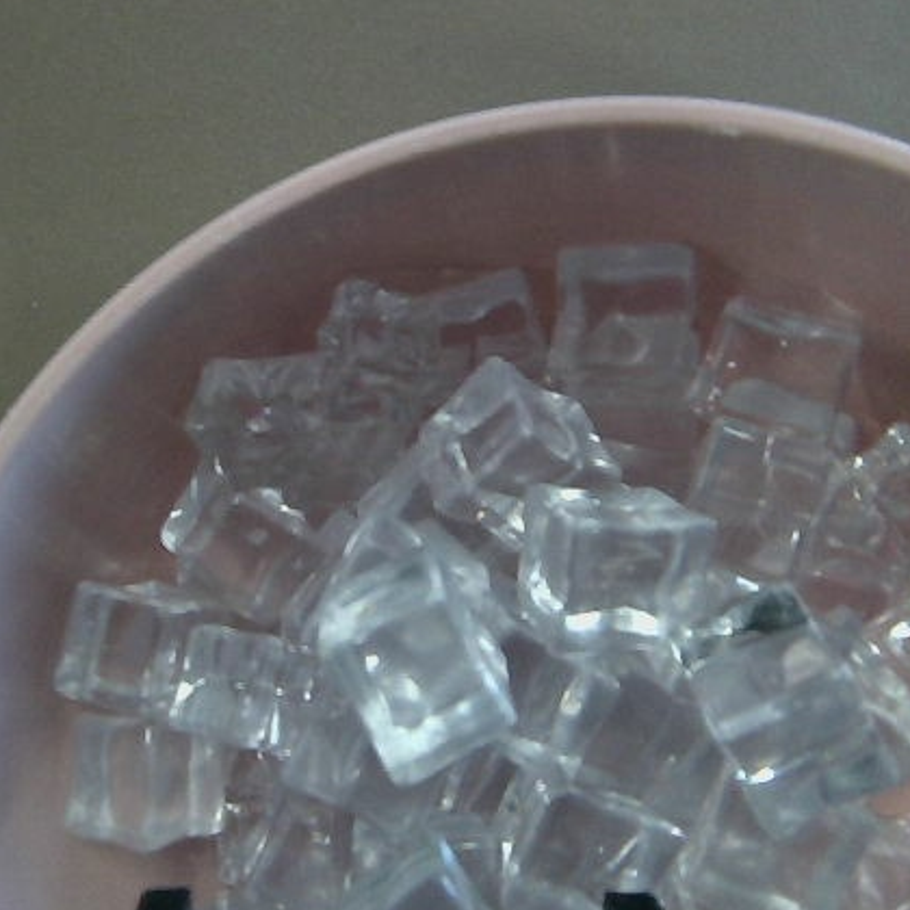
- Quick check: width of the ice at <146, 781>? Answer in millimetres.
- approximately 28 millimetres
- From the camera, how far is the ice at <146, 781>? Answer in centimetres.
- approximately 18.4 centimetres
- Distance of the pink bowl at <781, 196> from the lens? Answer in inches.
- approximately 5.5 inches
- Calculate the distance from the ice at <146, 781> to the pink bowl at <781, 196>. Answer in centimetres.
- approximately 14.5 centimetres
